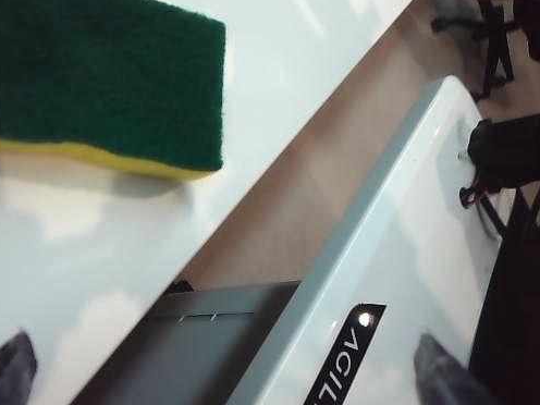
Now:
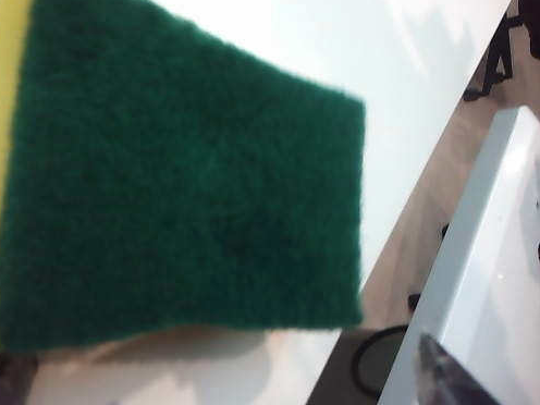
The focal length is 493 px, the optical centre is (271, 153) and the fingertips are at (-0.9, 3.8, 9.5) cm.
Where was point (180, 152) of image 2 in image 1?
[71, 43]
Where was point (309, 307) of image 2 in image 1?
[176, 151]
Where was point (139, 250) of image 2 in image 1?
[39, 94]
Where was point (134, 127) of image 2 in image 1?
[34, 24]
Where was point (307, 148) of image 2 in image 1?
[174, 51]
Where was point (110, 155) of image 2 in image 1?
[17, 37]
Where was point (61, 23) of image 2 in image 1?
out of view
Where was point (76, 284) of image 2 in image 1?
out of view
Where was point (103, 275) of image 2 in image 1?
[14, 103]
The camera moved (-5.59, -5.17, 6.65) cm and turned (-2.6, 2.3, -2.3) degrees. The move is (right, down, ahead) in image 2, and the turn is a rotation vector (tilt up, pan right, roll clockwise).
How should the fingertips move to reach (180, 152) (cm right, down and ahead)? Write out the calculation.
In image 1: (71, 43)
Lens distortion: small
Corrected for the turn = (71, 43) rotated by (2.6, -2.3, 2.3) degrees = (50, 9)
Shift in y = 9 − 152 = -143 px
Pixels from centre = 9 − 153 = -144 px
Depth = (focal length × move down − pixels from centre × move ahead) / shift = (493 × (-5.17) − (-144) × 6.65) / (-143) = (-2548.81 − (-957.6)) / (-143) = -1591.21 / (-143) = 11.1 cm
Right of the camera = (x − centre x) × depth / focal length = (180 − 271) × 11.1 / 493 = -2.0 cm
Down from the camera = (y − centre y) × depth / focal length = (152 − 153) × 11.1 / 493 = 0.0 cm
From the fingertips = (right, down, depth) − fingertips = (-2.0, 0.0, 11.1) − (-0.9, 3.8, 9.5) = (-1.1, -3.8, 1.6) cm
Between the fingers? no
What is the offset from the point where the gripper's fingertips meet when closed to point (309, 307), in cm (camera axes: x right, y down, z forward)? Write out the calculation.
In image 1: (176, 151)
Lens distortion: small
Corrected for the turn = (176, 151) rotated by (2.6, -2.3, 2.3) degrees = (156, 124)
Shift in y = 124 − 307 = -183 px
Pixels from centre = 124 − 153 = -29 px
Depth = (focal length × move down − pixels from centre × move ahead) / shift = (493 × (-5.17) − (-29) × 6.65) / (-183) = (-2548.81 − (-192.85)) / (-183) = -2355.96 / (-183) = 12.9 cm
Right of the camera = (x − centre x) × depth / focal length = (309 − 271) × 12.9 / 493 = 1.0 cm
Down from the camera = (y − centre y) × depth / focal length = (307 − 153) × 12.9 / 493 = 4.0 cm
From the fingertips = (right, down, depth) − fingertips = (1.0, 4.0, 12.9) − (-0.9, 3.8, 9.5) = (1.9, 0.2, 3.4) cm
Between the fingers? no
